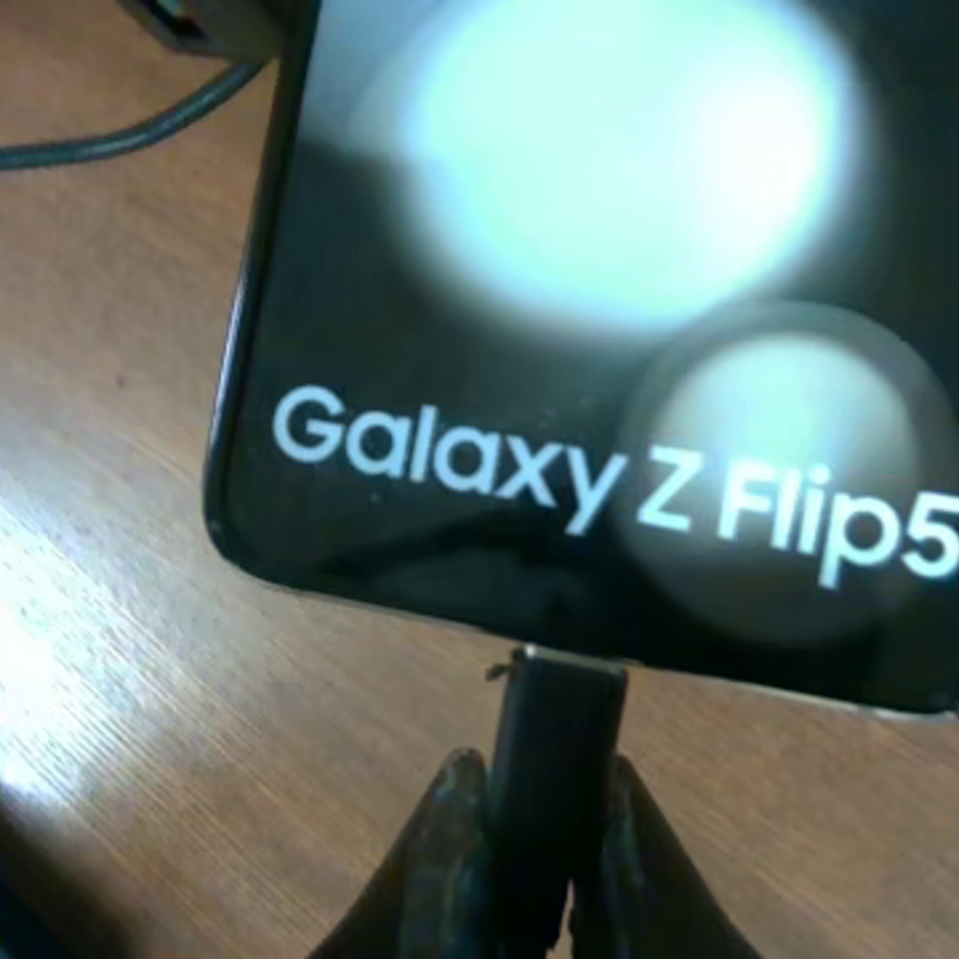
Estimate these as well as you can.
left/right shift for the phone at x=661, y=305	0.9 cm to the right
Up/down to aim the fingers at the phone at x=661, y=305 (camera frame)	up
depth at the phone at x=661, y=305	7.0 cm
